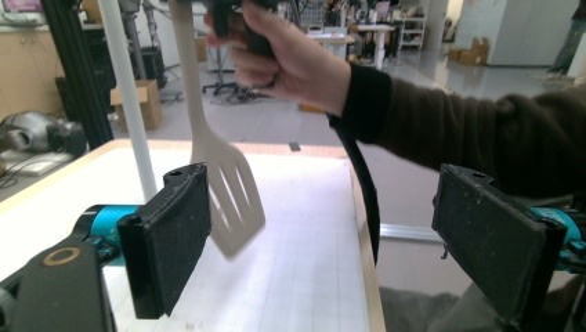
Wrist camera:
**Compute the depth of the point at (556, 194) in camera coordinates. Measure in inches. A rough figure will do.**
Somewhere near 14in.

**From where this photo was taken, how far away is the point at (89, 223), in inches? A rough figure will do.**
Approximately 3in.

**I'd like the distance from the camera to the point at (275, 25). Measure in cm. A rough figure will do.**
Around 27cm.

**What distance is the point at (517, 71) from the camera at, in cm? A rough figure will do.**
Depth: 506cm.

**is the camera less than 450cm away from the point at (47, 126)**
yes

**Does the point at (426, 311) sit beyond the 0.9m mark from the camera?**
no

